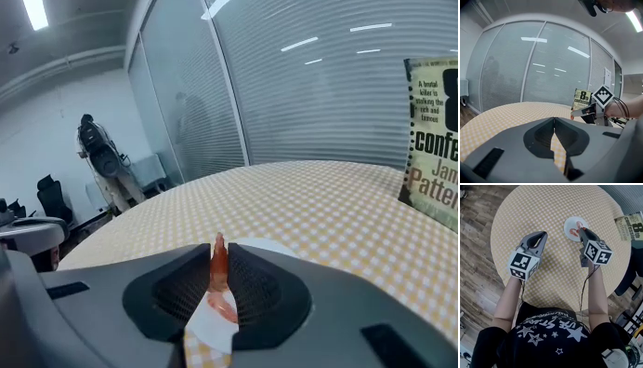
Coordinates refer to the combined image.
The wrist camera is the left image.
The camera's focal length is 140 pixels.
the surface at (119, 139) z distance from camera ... 195 cm
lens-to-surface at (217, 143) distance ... 94 cm
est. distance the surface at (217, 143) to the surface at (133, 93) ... 214 cm
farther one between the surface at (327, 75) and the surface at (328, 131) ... The surface at (328, 131)
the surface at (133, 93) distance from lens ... 179 cm
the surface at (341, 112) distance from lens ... 40 cm
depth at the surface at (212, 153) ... 105 cm
